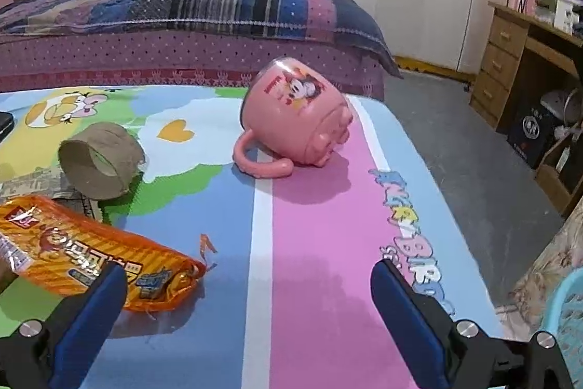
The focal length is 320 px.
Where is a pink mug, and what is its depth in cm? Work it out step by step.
Pixel: (293, 121)
Edge pixels: (259, 178), (321, 75)
Apparent size = sqrt((321 - 259)^2 + (178 - 75)^2) = 120 px
Real size ≈ 9.6 cm
Distance = focal length * real size / apparent size = 320 * 9.6 / 120 = 25.6 cm
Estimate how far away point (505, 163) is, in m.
1.213
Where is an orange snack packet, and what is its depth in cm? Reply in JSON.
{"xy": [91, 246], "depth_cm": 17.2}
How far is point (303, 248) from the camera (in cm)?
19.7
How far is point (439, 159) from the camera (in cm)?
120.1
